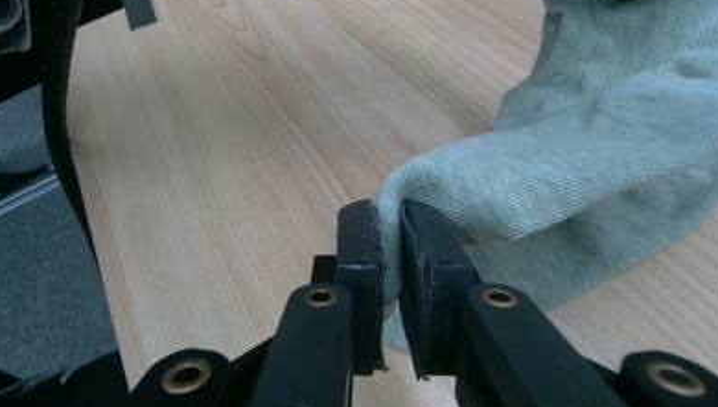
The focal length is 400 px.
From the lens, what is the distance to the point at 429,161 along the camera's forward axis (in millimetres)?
105

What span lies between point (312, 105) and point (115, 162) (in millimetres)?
115

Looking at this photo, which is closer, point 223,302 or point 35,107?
point 223,302

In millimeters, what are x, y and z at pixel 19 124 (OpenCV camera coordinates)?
(-992, -231, 1147)

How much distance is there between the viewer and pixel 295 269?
0.172 m

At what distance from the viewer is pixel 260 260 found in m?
0.177

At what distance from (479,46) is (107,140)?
224 millimetres

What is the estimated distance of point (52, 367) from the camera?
0.791m

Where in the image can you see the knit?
[553, 172]

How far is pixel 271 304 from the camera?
16.5 cm

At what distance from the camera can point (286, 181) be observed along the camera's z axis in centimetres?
19.9

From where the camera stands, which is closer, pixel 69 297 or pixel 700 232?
pixel 700 232

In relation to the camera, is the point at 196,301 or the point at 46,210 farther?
the point at 46,210

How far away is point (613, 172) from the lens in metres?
0.104

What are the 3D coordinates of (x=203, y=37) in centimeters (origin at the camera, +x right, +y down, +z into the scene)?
(-10.7, -11.4, 27.5)

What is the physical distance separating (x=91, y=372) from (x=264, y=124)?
0.657ft

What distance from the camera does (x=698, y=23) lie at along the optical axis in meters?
0.129
